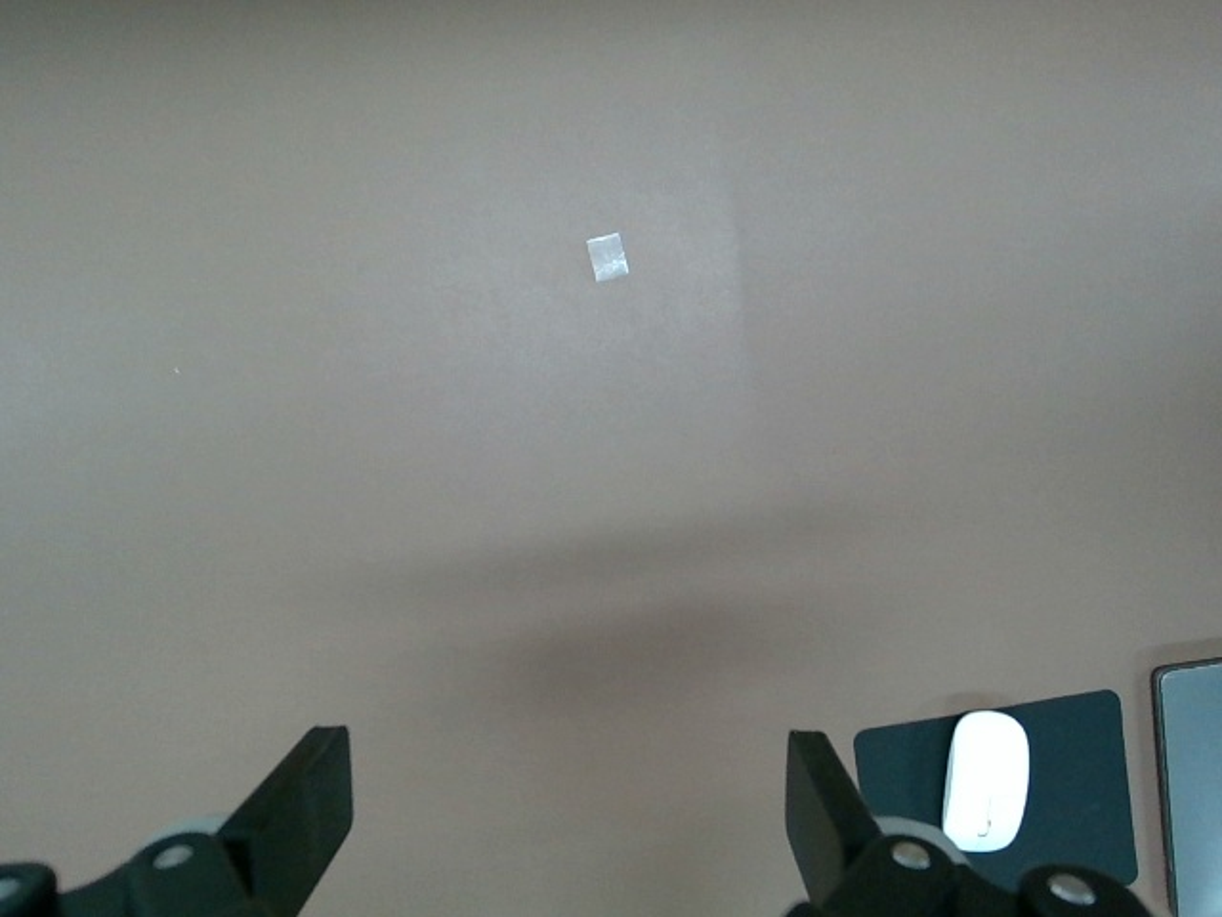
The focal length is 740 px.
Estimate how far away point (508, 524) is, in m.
0.55
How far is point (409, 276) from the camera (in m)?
0.53
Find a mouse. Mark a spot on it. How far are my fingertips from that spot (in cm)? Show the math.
Where the fingertips would meet: pixel (570, 746), depth ≈ 16.4 cm
Mouse: pixel (990, 780), depth ≈ 55.1 cm
Ahead = object depth − fingertip depth = 55.1 − 16.4 = 38.7 cm
Right of the fingertips ≈ 29.1 cm
Down from the fingertips ≈ 17.3 cm
Distance = √(ahead² + right² + down²) = √(38.7² + 29.1² + 17.3²) = 51.4 cm
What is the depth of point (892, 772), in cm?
56.6
